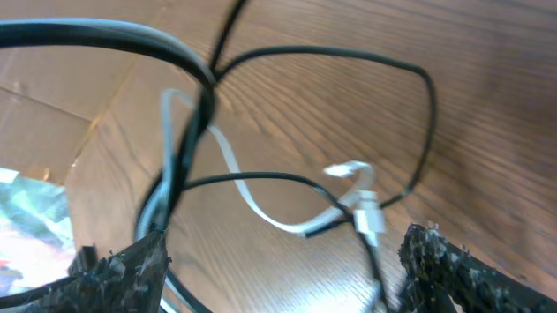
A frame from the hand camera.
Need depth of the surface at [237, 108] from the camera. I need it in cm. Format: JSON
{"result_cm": 43.6}

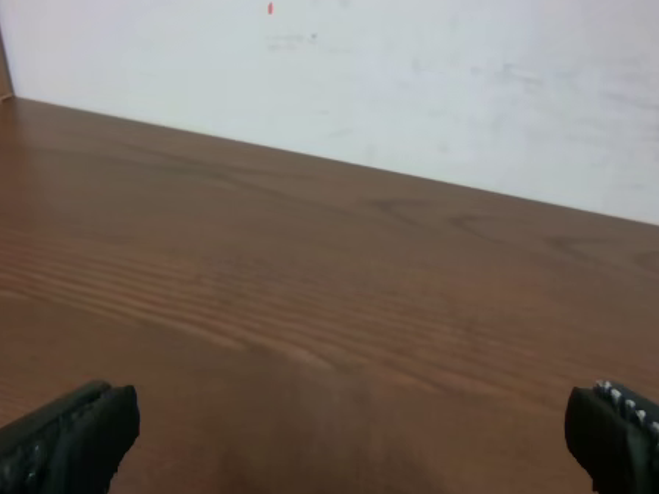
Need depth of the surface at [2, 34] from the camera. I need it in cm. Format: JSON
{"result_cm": 62.3}

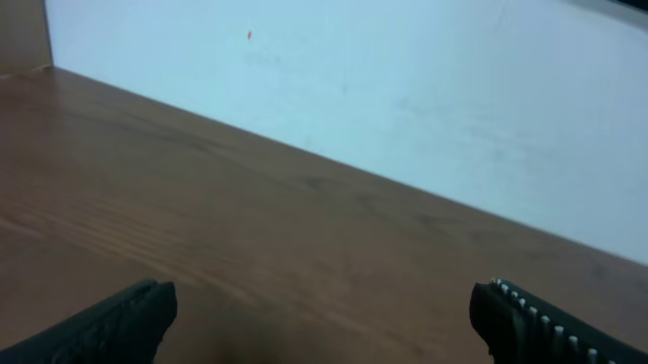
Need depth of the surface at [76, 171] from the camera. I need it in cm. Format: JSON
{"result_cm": 40.5}

